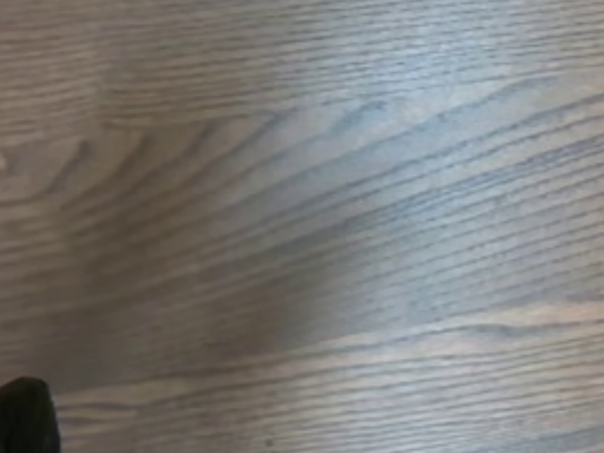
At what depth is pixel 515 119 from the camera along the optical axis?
0.371 m

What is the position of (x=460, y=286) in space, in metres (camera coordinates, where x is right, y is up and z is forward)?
(0.084, -0.032, 0.380)

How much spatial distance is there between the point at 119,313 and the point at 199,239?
0.174 ft

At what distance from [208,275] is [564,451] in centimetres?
21.4

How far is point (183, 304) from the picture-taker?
0.381m

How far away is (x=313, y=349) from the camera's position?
1.256 ft

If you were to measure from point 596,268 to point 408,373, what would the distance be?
116 mm

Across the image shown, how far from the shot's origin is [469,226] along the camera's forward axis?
37.6cm

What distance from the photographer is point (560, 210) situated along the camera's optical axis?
0.375 metres

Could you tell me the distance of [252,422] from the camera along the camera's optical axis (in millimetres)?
387

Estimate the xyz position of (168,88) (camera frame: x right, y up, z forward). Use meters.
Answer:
(-0.065, 0.069, 0.372)

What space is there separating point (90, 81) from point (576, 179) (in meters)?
0.254

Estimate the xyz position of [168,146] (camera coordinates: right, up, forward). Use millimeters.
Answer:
(-65, 41, 374)

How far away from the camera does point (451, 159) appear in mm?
373

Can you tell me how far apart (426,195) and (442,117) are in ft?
0.137

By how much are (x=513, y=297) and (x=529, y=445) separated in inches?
3.20

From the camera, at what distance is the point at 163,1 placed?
368 mm

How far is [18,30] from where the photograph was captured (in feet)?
1.213
